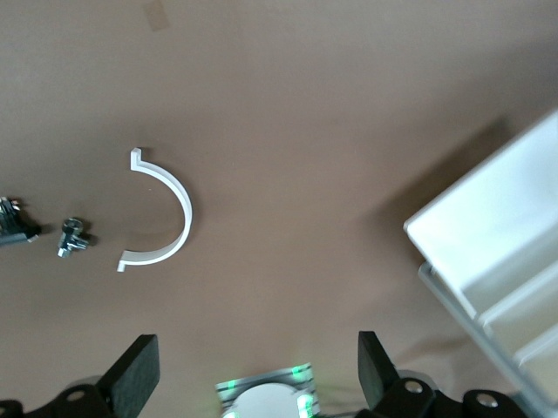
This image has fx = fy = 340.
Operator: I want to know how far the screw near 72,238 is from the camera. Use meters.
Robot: Depth: 0.485 meters.
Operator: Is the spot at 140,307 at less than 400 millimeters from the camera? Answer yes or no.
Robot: no
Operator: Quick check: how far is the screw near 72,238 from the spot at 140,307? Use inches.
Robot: The distance is about 6.5 inches.
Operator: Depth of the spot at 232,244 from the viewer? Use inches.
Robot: It's 21.4 inches away.
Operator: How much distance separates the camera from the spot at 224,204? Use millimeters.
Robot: That's 513 millimeters.
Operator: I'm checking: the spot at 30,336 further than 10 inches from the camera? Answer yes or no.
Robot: yes
